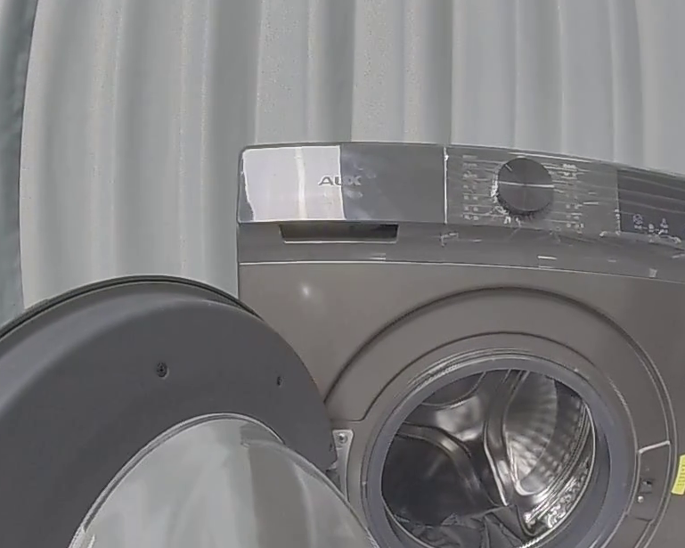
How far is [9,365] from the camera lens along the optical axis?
6.97 inches

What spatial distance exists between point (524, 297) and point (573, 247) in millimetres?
75

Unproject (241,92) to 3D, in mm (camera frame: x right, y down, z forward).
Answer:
(-212, -389, 994)

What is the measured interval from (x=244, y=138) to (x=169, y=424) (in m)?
0.85

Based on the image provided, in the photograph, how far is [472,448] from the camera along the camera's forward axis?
75.8 cm

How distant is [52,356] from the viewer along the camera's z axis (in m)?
0.19

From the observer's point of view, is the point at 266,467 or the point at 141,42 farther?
the point at 141,42

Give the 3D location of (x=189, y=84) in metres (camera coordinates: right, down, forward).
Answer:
(-0.308, -0.394, 0.943)

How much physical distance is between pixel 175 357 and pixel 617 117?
0.95m

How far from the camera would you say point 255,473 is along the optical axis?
30.6 cm

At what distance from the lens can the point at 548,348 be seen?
480mm

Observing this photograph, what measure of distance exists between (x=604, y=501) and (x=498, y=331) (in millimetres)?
259

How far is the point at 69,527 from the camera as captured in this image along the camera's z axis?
0.571ft

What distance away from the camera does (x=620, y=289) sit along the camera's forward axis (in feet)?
1.51

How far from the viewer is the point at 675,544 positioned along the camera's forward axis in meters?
0.44

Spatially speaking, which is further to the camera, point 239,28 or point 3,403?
point 239,28

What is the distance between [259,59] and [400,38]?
295 millimetres

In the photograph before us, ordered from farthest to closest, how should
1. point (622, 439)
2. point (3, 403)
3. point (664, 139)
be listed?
point (664, 139), point (622, 439), point (3, 403)

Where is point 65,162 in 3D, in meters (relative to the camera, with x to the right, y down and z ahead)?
(-0.598, -0.270, 0.972)

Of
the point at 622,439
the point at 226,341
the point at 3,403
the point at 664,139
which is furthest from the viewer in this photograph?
the point at 664,139

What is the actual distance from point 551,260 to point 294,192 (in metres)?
0.28

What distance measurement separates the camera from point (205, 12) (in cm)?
93.4

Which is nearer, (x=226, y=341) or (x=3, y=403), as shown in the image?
(x=3, y=403)
